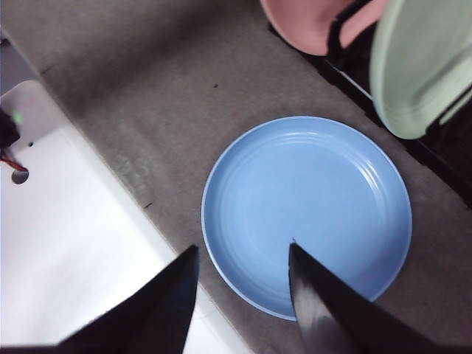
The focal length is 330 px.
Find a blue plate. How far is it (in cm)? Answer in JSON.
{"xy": [306, 214], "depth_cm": 34.0}
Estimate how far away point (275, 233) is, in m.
0.34
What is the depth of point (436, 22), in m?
0.29
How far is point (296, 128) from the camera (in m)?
0.36
